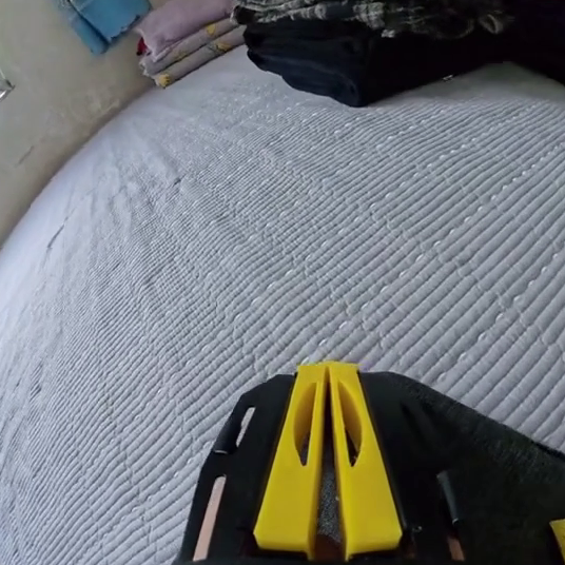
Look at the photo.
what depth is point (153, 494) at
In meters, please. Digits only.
0.206
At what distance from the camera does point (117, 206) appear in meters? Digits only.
0.609
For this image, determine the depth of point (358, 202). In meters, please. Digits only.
0.293
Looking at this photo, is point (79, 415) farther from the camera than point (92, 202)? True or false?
False.
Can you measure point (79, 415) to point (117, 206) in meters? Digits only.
0.451
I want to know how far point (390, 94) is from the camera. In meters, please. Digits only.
0.427
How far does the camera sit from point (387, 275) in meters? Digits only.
0.229
